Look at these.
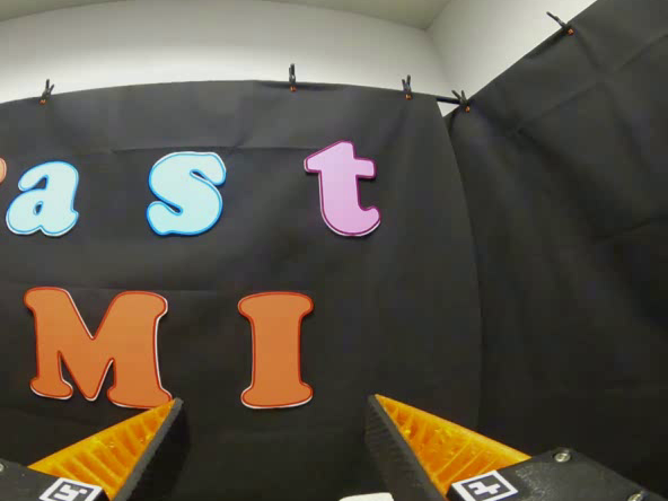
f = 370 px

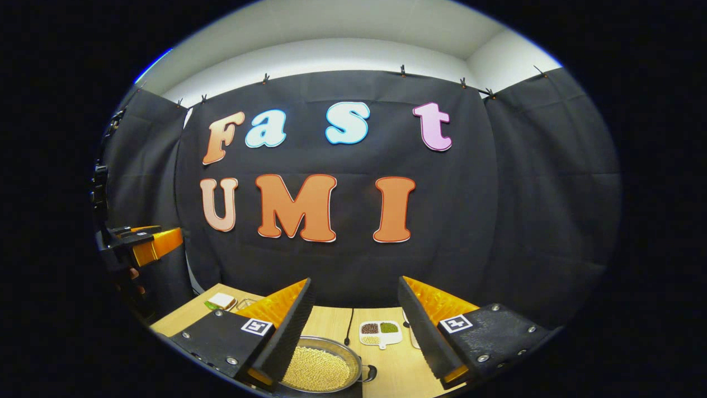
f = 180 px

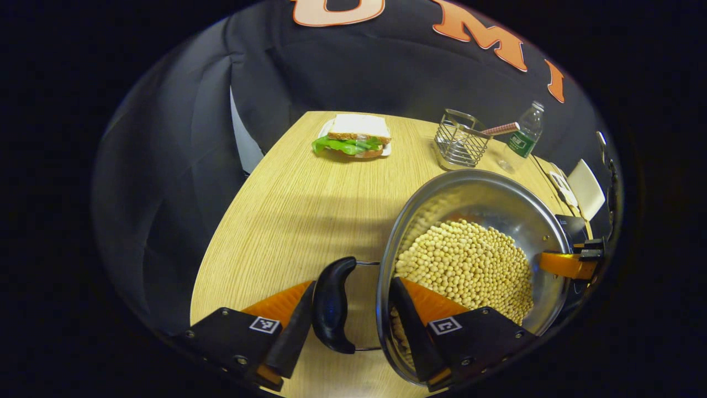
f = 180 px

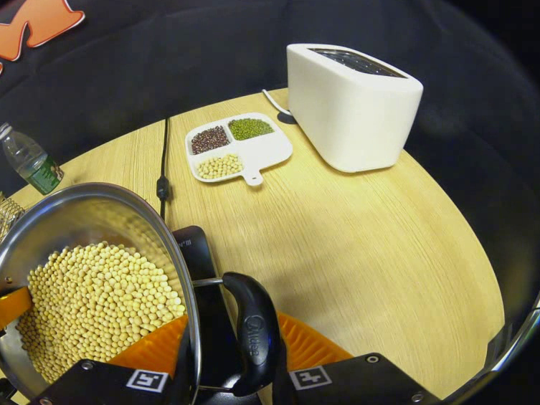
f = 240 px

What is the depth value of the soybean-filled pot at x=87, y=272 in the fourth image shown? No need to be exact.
~0.17 meters
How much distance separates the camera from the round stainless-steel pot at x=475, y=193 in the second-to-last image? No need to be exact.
~0.17 meters
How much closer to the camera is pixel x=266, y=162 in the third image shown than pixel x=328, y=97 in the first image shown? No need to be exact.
0.96 meters
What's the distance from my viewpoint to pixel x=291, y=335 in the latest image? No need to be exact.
~0.10 meters
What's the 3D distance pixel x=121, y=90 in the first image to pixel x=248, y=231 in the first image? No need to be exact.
~0.82 meters
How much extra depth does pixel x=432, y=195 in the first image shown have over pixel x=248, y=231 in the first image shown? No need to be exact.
~0.24 meters
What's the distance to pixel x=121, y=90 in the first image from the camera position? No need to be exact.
~1.04 meters
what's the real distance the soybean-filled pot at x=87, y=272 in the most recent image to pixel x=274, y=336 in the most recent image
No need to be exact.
~0.20 meters
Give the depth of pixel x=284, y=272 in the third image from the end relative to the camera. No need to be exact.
~0.70 meters
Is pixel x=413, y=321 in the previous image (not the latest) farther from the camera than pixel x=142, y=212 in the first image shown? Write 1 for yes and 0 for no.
0
